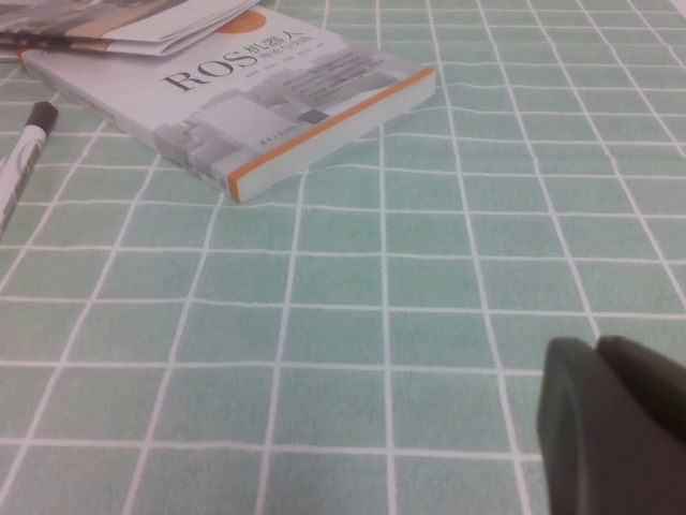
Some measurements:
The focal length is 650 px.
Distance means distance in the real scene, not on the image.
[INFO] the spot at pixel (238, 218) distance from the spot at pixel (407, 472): 7.0 inches
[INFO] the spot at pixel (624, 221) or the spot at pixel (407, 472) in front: the spot at pixel (407, 472)
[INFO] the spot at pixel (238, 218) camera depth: 14.1 inches
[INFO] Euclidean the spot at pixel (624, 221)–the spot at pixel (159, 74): 12.5 inches
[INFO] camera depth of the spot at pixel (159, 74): 18.0 inches
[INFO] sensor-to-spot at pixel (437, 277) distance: 12.7 inches
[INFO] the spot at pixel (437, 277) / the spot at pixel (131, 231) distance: 6.5 inches
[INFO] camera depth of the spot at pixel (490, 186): 15.0 inches
